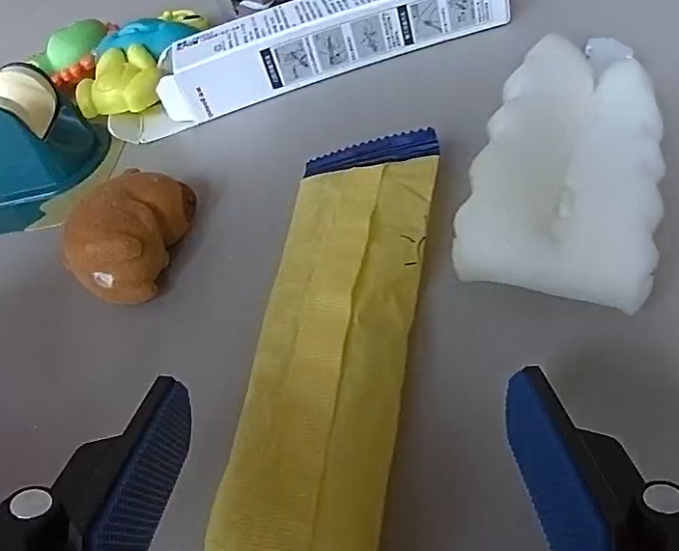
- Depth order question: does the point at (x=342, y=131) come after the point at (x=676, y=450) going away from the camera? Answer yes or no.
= yes
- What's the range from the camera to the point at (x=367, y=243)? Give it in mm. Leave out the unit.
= 155
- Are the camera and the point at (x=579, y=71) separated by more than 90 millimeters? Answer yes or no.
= yes
